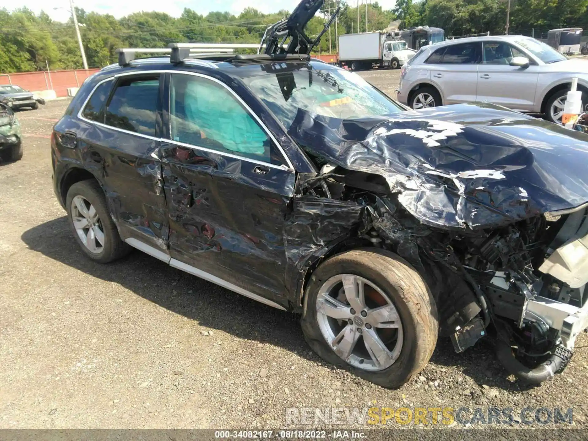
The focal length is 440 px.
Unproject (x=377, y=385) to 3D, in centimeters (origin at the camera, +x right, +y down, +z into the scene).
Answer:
(52, 102, 270)

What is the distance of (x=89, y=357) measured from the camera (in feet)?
10.3

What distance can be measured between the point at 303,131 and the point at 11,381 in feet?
8.48

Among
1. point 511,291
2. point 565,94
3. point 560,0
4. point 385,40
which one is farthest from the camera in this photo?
point 560,0

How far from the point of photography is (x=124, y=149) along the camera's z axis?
12.2 ft

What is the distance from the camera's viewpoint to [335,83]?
379 cm

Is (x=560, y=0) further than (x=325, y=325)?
Yes

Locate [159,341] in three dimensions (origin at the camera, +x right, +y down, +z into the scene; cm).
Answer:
(-101, 91, 328)

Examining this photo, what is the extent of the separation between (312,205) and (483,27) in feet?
219

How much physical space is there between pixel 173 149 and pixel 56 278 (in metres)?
2.04

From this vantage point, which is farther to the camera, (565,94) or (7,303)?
(565,94)

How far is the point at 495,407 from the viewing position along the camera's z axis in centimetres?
251

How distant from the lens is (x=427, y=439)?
2330mm

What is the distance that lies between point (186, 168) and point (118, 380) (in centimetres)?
154

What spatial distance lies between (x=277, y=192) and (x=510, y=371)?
70.3 inches

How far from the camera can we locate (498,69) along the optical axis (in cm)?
898

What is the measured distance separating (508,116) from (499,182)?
4.34 feet

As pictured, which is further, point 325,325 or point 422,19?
point 422,19

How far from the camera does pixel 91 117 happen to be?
4215mm

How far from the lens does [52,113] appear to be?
20.6 meters

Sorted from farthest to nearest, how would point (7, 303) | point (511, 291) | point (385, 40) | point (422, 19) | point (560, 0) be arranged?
point (422, 19)
point (560, 0)
point (385, 40)
point (7, 303)
point (511, 291)

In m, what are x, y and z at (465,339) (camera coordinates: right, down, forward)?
(1.02, 0.71, 2.60)

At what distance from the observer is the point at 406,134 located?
9.41ft
